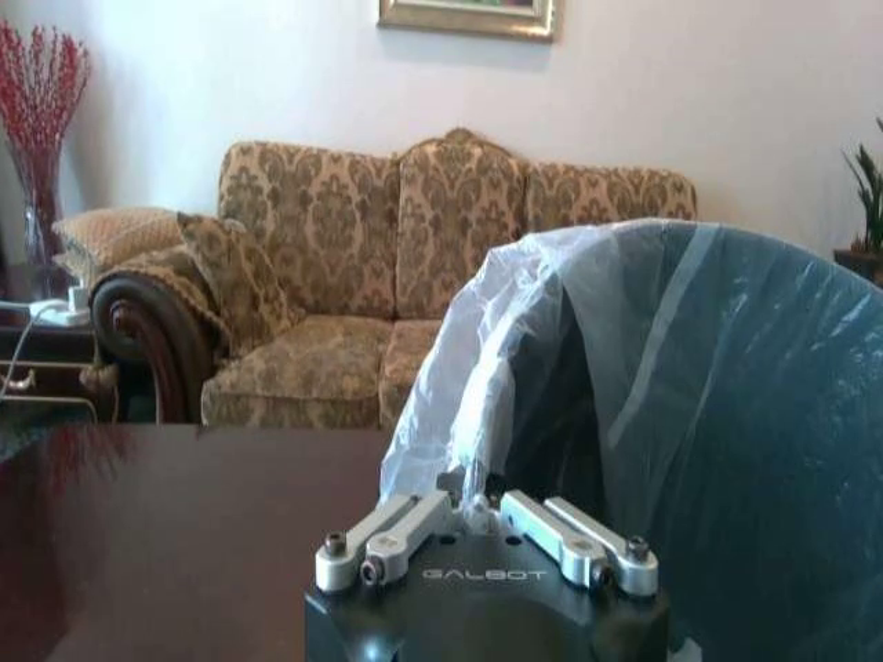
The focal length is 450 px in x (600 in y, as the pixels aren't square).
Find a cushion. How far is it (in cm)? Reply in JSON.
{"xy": [311, 378], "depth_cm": 136.5}
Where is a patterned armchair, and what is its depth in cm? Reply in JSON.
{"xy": [373, 240], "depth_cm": 189.7}
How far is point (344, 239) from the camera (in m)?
1.881
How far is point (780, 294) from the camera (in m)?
0.236
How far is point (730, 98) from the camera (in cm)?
215.3
